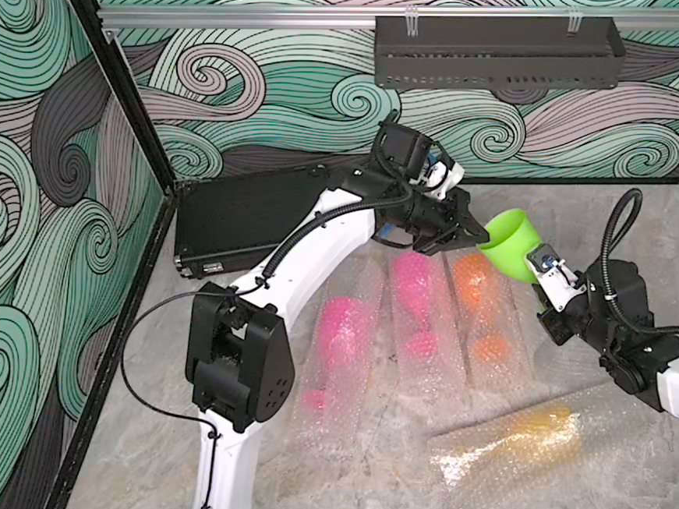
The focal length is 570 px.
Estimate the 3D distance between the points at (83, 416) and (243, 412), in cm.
58.1
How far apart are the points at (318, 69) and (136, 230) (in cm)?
49.7
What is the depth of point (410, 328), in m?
0.928
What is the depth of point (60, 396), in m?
0.906
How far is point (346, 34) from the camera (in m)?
1.021
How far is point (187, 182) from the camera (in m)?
1.267
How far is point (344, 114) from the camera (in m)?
1.160
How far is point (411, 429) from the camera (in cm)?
88.9
